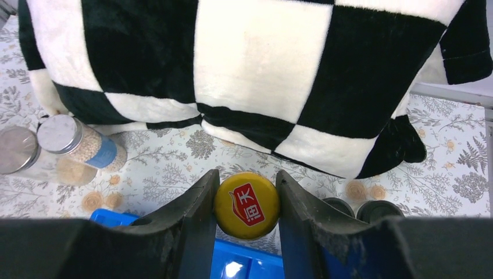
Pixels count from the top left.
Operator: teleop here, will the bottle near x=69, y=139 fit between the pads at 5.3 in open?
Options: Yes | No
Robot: Yes
